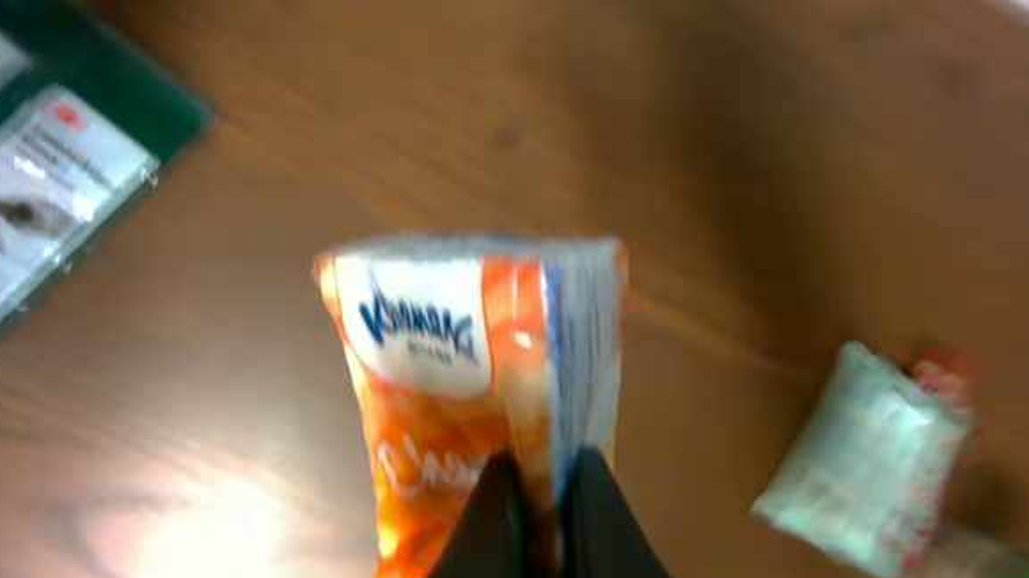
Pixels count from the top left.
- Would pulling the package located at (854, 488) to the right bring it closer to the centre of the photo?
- No.
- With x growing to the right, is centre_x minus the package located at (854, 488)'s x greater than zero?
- No.
